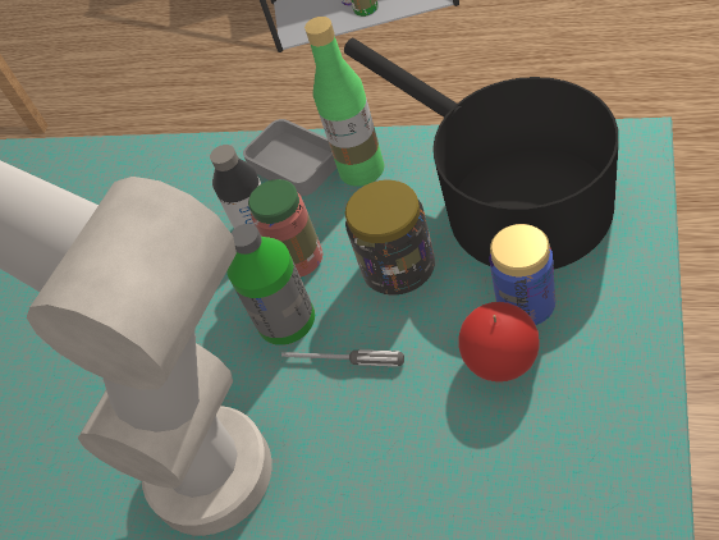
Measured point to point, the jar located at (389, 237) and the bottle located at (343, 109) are nineteen centimetres apart.
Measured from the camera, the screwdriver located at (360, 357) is ninety-six centimetres away.
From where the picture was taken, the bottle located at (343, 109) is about one hundred three centimetres away.
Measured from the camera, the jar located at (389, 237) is ninety-three centimetres away.
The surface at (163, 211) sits fifty-eight centimetres from the camera.
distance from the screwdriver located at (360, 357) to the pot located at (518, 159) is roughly thirty-three centimetres
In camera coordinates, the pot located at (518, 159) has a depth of one hundred ten centimetres.
